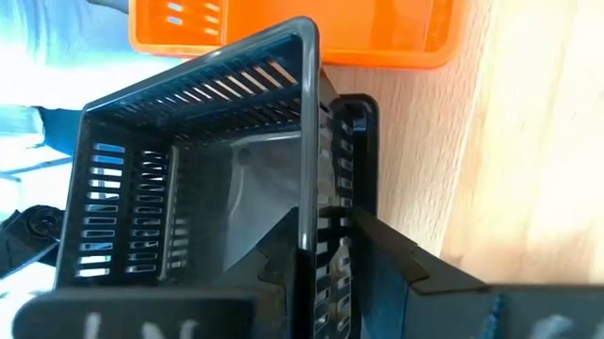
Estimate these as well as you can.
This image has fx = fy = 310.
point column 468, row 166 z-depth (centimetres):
28
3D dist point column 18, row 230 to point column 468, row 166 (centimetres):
50
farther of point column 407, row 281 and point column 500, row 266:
point column 500, row 266
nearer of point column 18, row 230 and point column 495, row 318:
point column 495, row 318
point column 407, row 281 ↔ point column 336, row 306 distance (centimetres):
4
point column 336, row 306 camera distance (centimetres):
10
